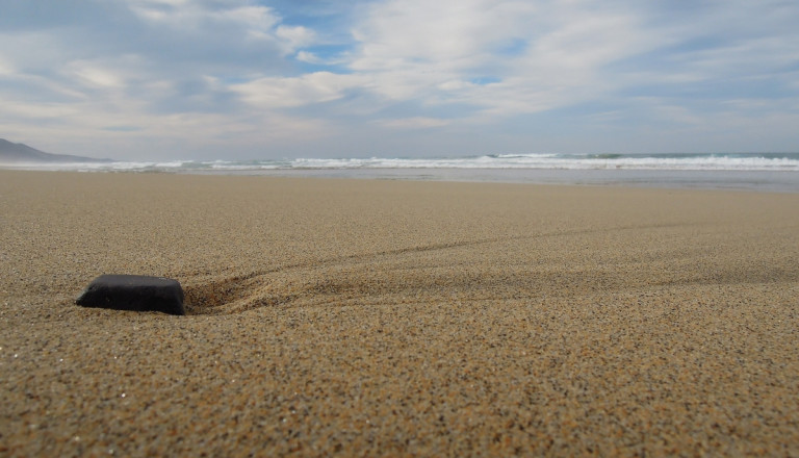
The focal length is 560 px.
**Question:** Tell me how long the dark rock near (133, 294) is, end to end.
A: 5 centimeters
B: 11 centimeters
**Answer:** A

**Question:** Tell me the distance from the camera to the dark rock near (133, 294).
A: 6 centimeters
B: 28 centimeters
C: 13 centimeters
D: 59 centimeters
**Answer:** B

